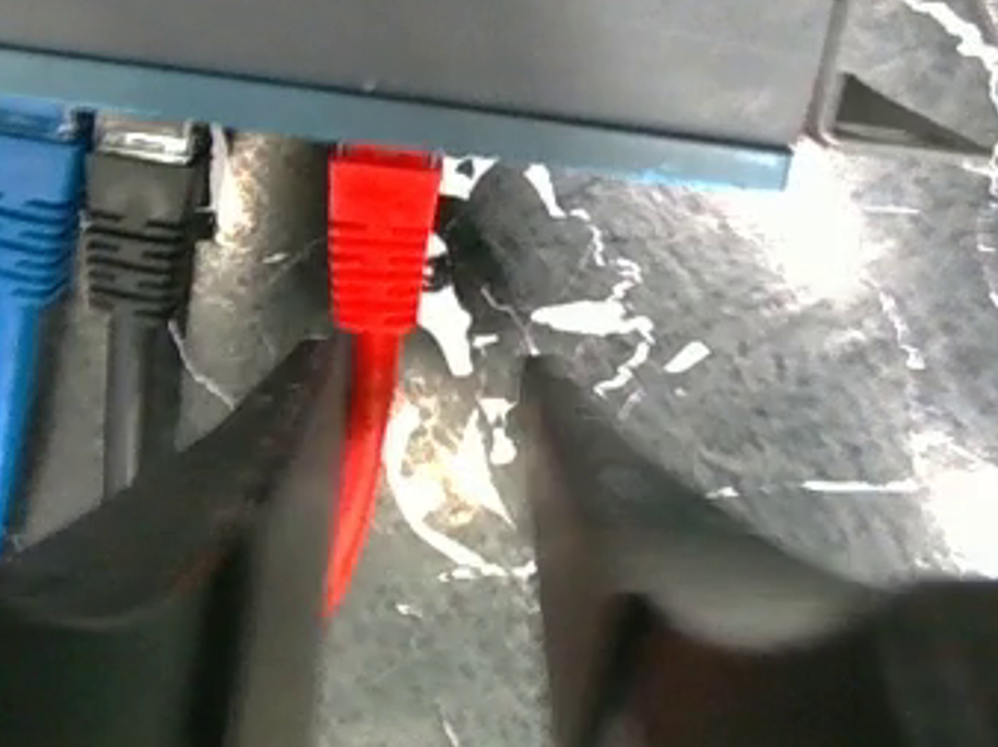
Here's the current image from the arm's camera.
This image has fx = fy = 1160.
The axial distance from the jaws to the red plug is 0.9 cm.
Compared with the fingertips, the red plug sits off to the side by 0.6 cm left.
